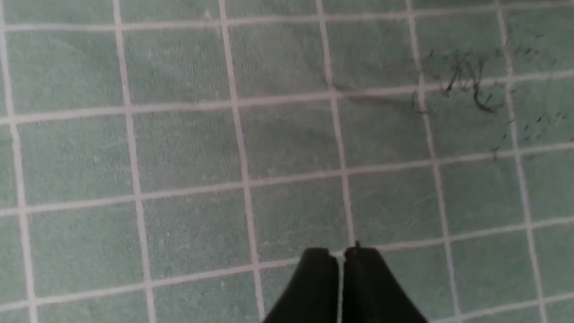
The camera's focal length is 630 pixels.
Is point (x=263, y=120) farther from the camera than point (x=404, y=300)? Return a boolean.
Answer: True
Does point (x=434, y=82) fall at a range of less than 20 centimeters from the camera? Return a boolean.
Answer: False
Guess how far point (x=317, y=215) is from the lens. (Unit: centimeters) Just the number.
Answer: 30
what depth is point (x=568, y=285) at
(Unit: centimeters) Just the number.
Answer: 32
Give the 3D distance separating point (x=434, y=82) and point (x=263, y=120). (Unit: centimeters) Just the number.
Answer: 9
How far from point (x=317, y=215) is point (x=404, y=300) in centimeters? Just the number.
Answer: 21
